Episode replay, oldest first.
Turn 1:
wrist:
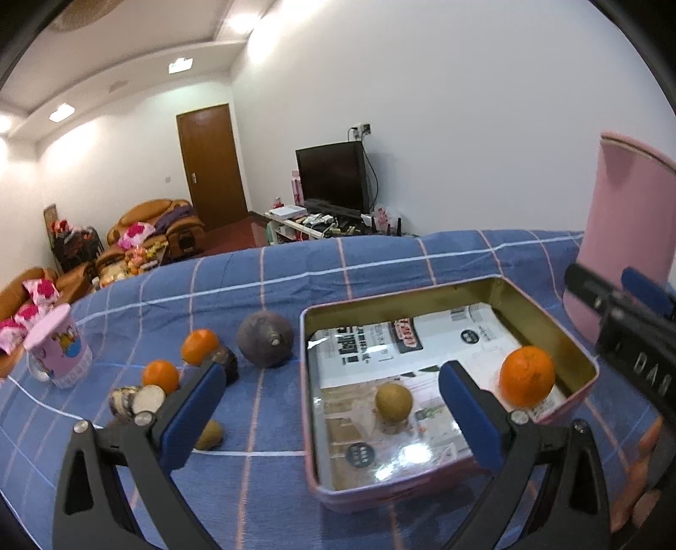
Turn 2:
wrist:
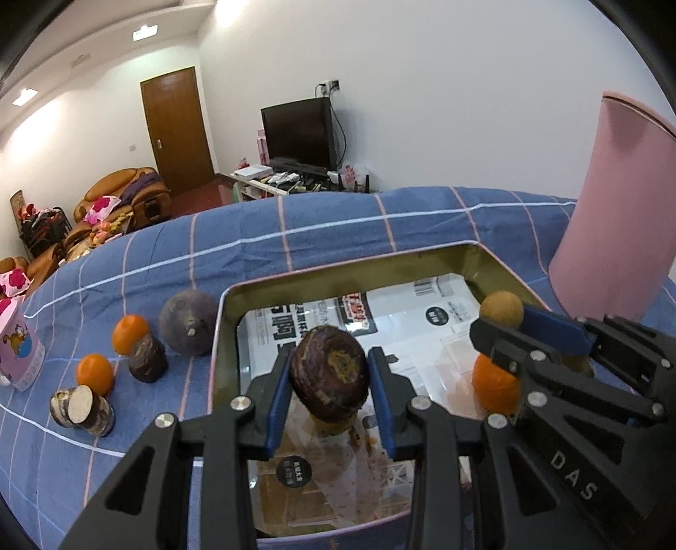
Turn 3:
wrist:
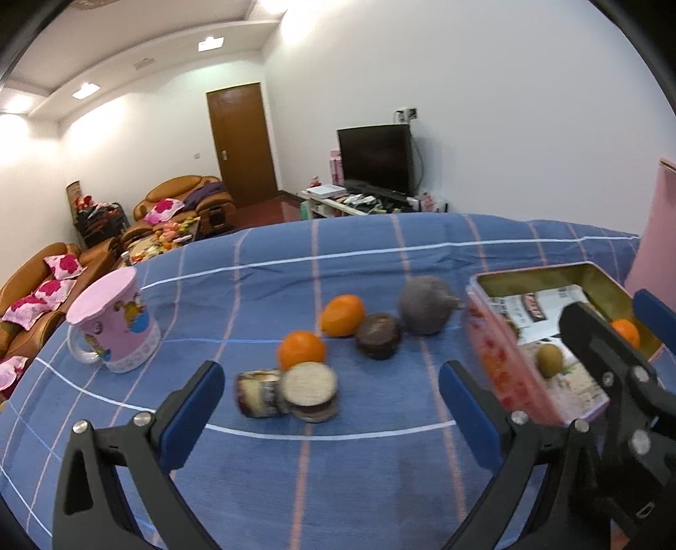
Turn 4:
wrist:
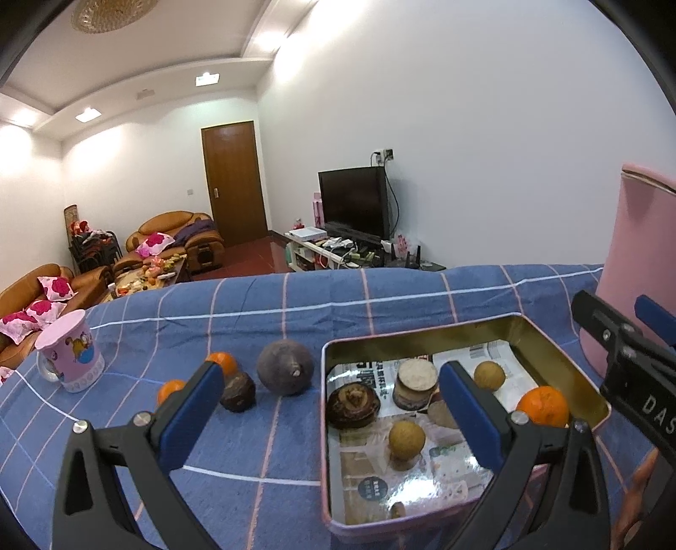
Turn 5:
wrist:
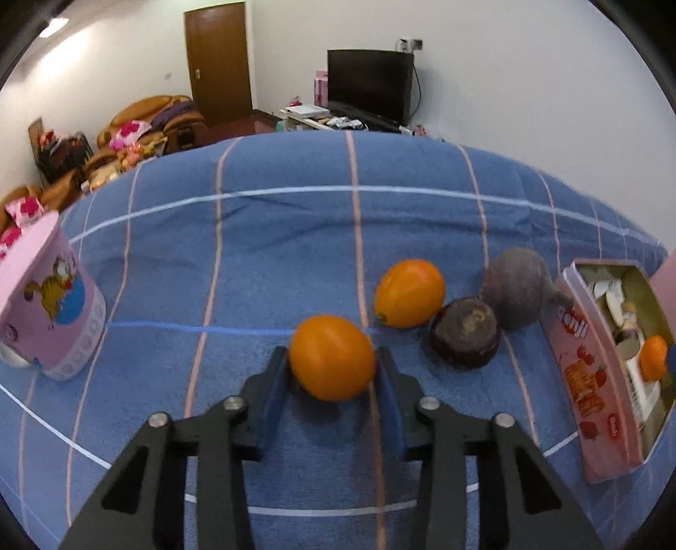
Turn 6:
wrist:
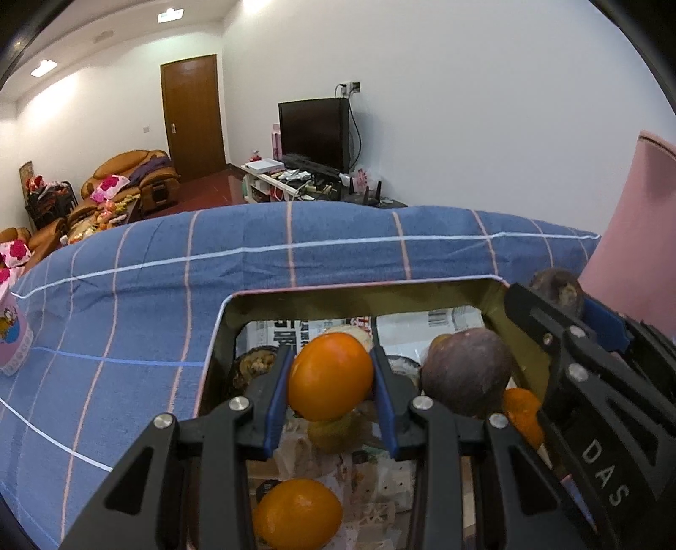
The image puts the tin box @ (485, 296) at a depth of 0.177 m.
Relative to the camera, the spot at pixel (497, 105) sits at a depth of 0.630 m.
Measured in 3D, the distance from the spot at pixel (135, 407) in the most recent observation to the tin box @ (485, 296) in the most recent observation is 0.277 m.
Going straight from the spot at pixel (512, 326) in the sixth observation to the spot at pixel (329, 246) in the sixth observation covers 0.154 m.
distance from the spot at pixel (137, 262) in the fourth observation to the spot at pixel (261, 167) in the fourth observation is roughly 2.510 m
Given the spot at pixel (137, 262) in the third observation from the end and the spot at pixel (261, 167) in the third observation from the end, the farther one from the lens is the spot at pixel (261, 167) in the third observation from the end.
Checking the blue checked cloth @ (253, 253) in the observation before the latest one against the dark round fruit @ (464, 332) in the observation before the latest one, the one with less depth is the dark round fruit.
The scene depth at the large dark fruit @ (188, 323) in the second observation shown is 0.150 m.
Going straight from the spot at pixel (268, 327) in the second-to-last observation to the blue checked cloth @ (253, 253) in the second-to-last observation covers 0.051 m.
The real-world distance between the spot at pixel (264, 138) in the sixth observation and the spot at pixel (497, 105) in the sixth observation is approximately 2.360 m.
